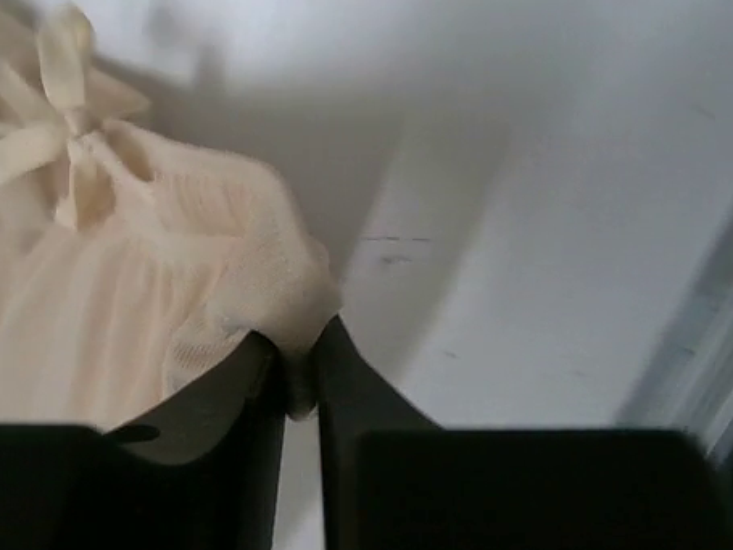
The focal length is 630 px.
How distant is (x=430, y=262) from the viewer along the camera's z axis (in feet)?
0.950

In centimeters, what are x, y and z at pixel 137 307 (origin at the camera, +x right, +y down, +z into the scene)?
(-11.2, 1.6, 30.2)

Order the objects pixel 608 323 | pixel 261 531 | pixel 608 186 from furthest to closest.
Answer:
pixel 608 323, pixel 608 186, pixel 261 531

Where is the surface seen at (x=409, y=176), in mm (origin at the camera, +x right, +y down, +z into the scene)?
(19, -43, 276)

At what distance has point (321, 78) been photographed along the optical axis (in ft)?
0.867

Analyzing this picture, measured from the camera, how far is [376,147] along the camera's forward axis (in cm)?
27.3

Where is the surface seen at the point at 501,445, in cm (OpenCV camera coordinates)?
(0.7, 0.9, 3.4)

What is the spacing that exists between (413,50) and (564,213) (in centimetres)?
9.5

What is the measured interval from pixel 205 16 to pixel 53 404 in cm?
21.6

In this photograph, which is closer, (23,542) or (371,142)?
(23,542)

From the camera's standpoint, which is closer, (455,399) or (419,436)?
(419,436)

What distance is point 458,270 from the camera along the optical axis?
0.289m

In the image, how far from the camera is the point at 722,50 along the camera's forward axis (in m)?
0.245

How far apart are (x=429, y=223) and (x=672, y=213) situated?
101mm

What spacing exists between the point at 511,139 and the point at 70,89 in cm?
18.4

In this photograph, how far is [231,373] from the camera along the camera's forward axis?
0.101 meters

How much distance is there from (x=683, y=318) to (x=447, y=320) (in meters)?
0.104

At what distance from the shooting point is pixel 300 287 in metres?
0.129

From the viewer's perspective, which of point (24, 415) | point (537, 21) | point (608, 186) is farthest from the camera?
point (24, 415)

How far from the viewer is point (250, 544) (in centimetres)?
10.1

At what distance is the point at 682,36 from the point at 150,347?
0.268m

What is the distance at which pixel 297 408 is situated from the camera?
0.461 ft

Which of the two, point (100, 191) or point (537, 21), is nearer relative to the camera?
point (537, 21)
